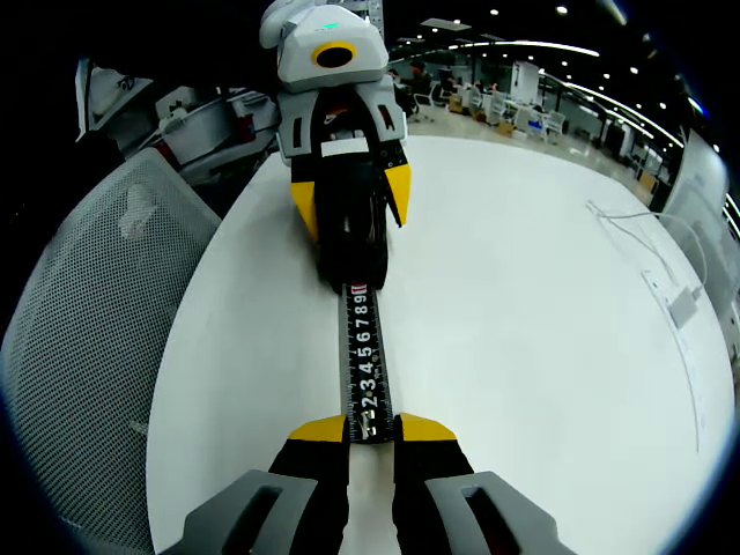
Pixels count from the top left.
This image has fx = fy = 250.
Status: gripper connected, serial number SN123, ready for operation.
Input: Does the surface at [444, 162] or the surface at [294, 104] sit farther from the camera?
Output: surface at [444, 162]
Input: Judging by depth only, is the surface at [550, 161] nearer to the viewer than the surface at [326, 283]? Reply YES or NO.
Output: NO.
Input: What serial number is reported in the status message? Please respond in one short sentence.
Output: The reported serial number is SN123.
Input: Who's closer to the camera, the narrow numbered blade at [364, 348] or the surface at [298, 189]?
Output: narrow numbered blade at [364, 348]
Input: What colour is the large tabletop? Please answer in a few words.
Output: The tabletop is white.
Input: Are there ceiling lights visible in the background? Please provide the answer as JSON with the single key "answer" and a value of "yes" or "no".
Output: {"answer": "yes"}
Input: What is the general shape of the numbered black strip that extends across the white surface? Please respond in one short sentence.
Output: The numbered strip is long, narrow and rectangular.
